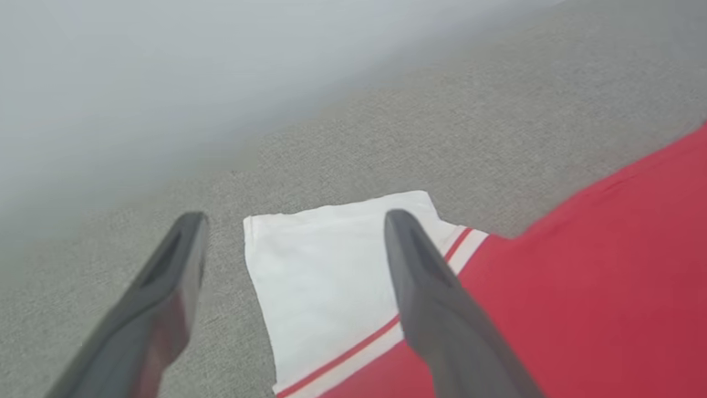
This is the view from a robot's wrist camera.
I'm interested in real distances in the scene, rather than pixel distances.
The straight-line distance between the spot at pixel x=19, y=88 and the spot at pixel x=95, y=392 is 43.0cm.
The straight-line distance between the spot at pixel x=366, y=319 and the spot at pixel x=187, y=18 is 32.4cm.
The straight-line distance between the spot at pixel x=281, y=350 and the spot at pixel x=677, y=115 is 39.4cm.
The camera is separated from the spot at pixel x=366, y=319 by 27.9cm.
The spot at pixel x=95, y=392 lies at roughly 6.2cm from the camera.
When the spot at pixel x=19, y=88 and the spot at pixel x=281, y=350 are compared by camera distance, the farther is the spot at pixel x=19, y=88.
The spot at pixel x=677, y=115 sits 40.7cm from the camera.
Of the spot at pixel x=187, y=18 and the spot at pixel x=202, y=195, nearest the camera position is the spot at pixel x=202, y=195.
